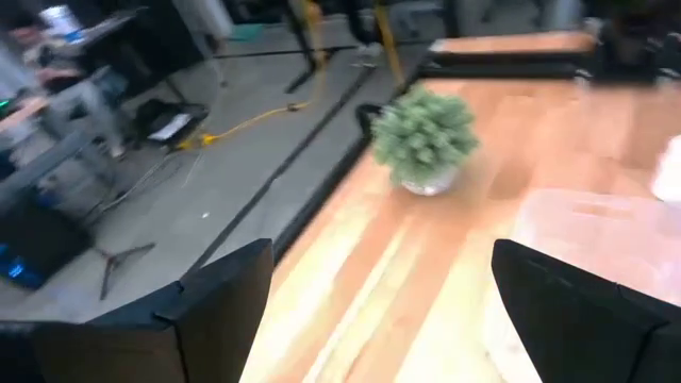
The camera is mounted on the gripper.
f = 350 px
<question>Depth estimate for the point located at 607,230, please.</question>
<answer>40.6 centimeters</answer>
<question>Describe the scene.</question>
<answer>A black two-fingered gripper is over a wooden table with a small green plant in a white pot and a clear, pale plastic container. Beyond the table is a grey floor with cables, stands and other equipment. The picture is rather blurry.</answer>
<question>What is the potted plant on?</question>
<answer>A wooden tabletop.</answer>
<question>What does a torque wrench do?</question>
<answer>It tightens a bolt or nut to a set torque.</answer>
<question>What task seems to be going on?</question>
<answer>Unclear; the open gripper is moving over a table.</answer>
